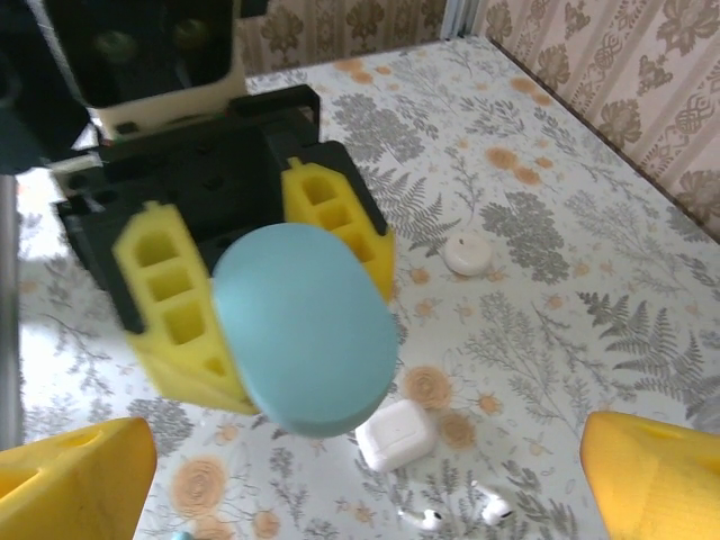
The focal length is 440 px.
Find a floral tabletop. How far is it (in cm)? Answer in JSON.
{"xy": [586, 225], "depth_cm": 50.1}
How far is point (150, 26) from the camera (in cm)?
10.1
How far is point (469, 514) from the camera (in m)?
0.32
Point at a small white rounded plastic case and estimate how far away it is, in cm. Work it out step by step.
Position in the image: (395, 434)
Endpoints: (360, 452), (430, 419)
Size in pixels = sqrt((430 - 360)^2 + (452 - 419)^2) = 77 px
Real size: about 6.0 cm
Depth = focal length * real size / size in pixels = 440 * 6.0 / 77 = 34.3 cm
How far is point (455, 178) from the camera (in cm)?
53.3
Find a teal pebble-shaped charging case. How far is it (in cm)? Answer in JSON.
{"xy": [305, 326], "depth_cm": 10.7}
